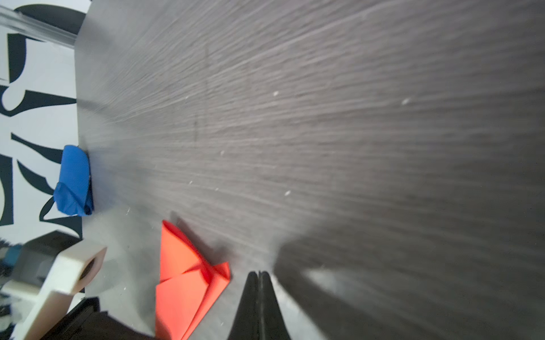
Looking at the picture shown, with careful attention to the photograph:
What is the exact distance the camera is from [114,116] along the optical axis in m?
0.28

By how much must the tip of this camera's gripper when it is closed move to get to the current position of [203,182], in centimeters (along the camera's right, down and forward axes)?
(-4.1, -4.3, 4.4)

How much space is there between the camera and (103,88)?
0.32m

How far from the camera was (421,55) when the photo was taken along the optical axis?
0.06 meters

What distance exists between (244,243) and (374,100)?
92mm

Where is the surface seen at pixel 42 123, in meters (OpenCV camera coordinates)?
(-0.594, -0.126, 0.517)

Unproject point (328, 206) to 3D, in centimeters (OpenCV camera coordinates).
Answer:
(2.8, 1.3, 8.0)

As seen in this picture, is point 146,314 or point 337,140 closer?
point 337,140

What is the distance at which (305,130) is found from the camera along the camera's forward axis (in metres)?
0.09

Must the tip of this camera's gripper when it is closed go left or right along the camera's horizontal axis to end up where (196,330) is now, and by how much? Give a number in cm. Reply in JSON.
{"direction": "left", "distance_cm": 5.0}

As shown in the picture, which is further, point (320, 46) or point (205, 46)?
point (205, 46)

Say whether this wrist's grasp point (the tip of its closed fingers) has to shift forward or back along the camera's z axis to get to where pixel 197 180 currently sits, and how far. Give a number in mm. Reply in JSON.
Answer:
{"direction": "forward", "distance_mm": 48}

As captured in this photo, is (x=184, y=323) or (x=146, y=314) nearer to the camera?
(x=184, y=323)

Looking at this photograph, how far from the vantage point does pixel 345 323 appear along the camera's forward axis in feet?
0.25

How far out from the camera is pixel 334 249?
79mm

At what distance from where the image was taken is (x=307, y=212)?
86mm

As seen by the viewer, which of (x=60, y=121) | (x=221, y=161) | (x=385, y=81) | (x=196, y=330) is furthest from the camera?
(x=60, y=121)

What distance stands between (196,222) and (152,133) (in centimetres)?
10.7

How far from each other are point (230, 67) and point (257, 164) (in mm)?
59

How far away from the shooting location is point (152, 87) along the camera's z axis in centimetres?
19.1

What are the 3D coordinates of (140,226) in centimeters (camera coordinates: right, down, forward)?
(-14.4, 6.1, 22.7)

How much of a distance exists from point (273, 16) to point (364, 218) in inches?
3.83

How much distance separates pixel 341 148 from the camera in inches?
2.98

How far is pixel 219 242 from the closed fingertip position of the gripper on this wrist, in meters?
0.04

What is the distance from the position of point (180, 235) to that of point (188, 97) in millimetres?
103

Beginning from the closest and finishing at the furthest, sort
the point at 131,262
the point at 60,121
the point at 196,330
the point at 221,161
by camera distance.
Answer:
1. the point at 221,161
2. the point at 196,330
3. the point at 131,262
4. the point at 60,121
